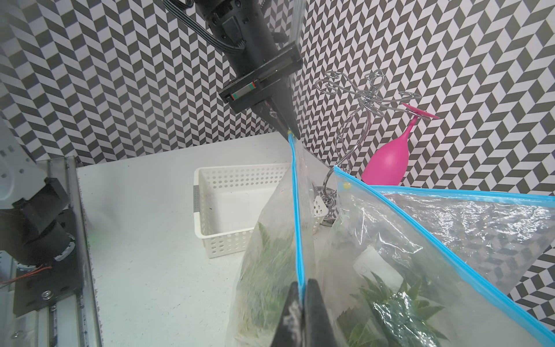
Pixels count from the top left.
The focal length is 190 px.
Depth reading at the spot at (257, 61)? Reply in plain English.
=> Close to 21.2 cm.
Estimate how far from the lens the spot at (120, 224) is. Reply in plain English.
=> The camera is 43.2 cm from the spot at (120, 224).
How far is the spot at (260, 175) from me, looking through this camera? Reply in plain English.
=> Somewhere near 58.6 cm.
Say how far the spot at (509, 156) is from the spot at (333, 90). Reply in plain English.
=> Best guess: 48.5 cm.
